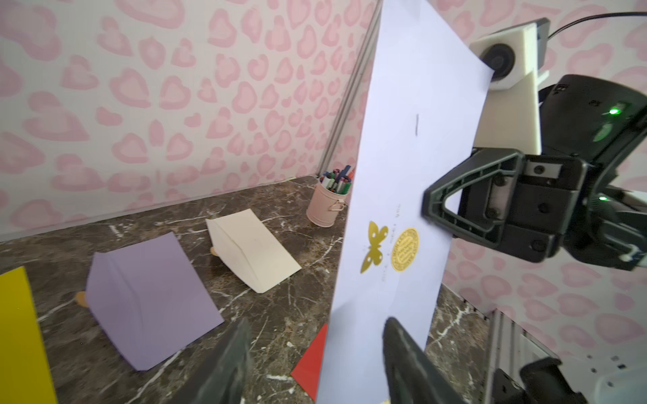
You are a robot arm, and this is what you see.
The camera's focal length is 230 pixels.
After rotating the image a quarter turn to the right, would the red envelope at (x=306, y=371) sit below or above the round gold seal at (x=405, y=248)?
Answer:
Above.
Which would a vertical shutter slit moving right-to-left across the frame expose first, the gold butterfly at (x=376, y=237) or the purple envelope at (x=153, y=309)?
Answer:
The gold butterfly.
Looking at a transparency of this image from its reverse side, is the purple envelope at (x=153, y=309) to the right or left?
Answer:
Right.
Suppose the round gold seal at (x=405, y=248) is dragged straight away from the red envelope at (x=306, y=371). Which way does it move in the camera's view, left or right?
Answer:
Right.
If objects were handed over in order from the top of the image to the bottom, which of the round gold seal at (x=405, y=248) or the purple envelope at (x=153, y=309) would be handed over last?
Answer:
The purple envelope.
